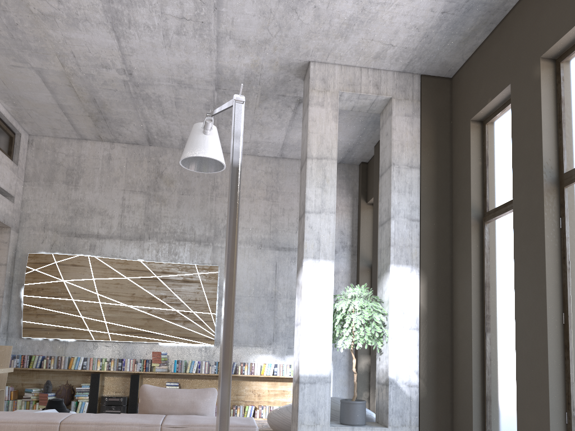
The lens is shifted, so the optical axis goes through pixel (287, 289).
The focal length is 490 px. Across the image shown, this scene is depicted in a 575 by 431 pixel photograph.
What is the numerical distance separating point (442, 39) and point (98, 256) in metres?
6.60

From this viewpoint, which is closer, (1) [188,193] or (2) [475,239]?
(2) [475,239]

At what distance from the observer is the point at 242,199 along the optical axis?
31.9 feet

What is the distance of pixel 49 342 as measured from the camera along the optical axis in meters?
8.90

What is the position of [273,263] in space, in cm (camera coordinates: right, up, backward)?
(-27, 51, -966)

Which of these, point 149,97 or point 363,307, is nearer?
point 363,307

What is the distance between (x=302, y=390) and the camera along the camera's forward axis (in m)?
6.06

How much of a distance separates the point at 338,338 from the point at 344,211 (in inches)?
157

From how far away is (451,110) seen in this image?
6779 millimetres

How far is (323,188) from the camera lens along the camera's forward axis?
21.0 ft

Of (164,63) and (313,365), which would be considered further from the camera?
(164,63)

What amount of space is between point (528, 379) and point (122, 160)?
26.2ft

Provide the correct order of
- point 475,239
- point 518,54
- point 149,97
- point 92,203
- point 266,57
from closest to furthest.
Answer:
point 518,54
point 475,239
point 266,57
point 149,97
point 92,203

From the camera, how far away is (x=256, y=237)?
968cm

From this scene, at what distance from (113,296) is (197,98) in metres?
3.80

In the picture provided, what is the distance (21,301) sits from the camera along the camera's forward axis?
29.3ft

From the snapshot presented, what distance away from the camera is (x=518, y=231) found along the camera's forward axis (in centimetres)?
509

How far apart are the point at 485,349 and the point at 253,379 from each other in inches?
185

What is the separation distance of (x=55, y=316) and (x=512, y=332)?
7437 mm

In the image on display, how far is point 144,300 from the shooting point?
9.15m

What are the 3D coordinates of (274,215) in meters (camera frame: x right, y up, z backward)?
(-0.25, 1.48, -9.78)

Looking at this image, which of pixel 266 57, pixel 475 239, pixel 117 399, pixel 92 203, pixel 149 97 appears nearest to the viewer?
pixel 475 239

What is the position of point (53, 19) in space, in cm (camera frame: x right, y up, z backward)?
(-282, 326, -593)
